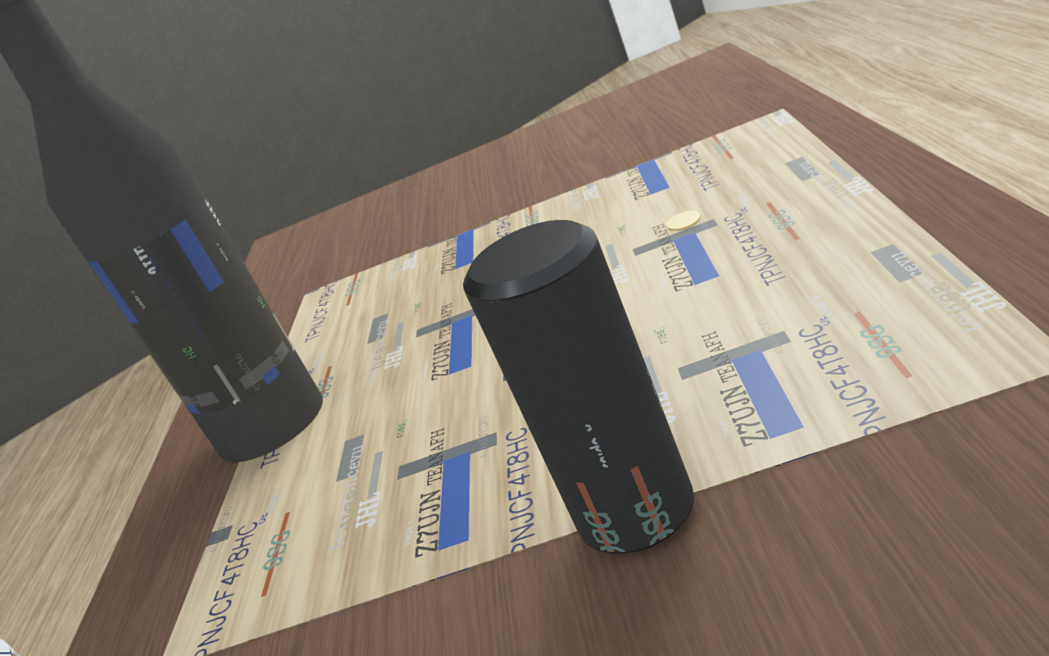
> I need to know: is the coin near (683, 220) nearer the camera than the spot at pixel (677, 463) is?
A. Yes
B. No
B. No
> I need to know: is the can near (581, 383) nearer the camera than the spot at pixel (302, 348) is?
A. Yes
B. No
A. Yes
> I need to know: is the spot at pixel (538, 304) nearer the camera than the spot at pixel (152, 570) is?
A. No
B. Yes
B. Yes
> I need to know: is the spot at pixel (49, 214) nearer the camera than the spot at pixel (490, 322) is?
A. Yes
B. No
B. No
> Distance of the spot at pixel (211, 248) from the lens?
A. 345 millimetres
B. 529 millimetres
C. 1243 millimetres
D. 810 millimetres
B. 529 millimetres
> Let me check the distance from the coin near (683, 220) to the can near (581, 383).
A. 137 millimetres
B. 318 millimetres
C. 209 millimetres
B. 318 millimetres
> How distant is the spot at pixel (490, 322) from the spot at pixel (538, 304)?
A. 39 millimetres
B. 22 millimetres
B. 22 millimetres
